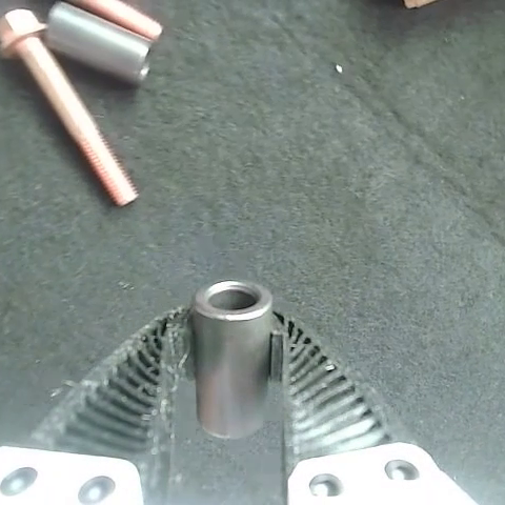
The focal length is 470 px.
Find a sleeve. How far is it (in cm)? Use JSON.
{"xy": [227, 372], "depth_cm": 11.9}
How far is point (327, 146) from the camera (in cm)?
20.5
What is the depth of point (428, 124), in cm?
21.3
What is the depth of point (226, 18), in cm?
19.5
